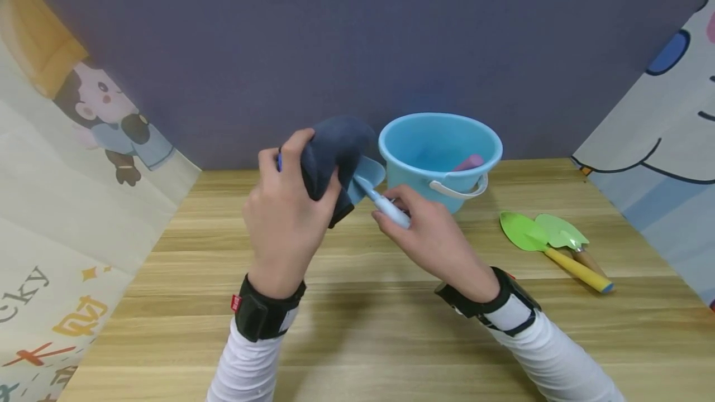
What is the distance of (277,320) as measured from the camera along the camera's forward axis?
0.254 m

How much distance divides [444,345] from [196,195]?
0.649m

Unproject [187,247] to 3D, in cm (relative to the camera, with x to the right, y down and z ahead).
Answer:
(-34.4, 10.6, 53.7)

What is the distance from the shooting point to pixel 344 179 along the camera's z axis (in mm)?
296

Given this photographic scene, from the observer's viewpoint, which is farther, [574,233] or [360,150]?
[574,233]

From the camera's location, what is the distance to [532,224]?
534mm

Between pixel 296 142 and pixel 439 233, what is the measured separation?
17.2 centimetres

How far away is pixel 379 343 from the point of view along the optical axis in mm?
405

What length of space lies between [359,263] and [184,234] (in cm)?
38.6

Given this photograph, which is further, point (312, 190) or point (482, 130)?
point (482, 130)

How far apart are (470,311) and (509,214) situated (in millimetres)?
348

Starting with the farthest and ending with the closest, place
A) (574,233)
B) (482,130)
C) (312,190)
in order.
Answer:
(574,233) > (482,130) > (312,190)

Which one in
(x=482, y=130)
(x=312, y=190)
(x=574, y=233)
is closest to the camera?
(x=312, y=190)

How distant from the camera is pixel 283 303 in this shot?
252 millimetres

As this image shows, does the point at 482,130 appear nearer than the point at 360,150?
No

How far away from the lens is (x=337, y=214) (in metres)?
0.289

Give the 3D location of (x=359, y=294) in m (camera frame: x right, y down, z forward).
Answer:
(0.009, 0.185, 0.463)

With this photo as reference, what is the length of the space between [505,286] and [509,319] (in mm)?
36

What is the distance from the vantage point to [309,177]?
0.807 ft

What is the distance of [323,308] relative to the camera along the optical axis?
44.8 cm

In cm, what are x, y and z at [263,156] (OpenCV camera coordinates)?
(-8.8, -4.8, 25.2)

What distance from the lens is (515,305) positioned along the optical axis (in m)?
0.258

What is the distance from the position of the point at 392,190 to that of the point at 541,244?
15.29 inches
